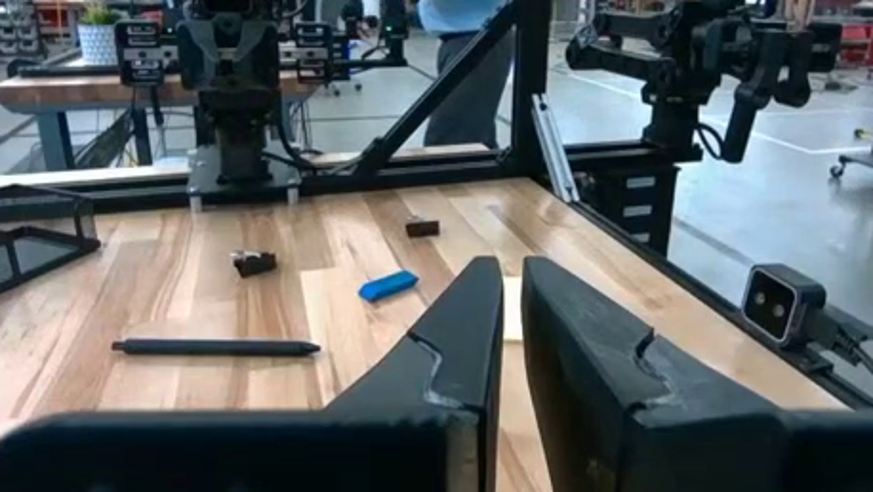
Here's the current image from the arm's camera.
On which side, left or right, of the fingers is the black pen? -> left
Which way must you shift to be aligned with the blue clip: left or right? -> left
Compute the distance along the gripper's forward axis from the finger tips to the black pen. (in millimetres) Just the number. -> 268
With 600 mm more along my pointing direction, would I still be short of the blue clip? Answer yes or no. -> no
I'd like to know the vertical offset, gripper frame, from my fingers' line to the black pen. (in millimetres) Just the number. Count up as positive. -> -201
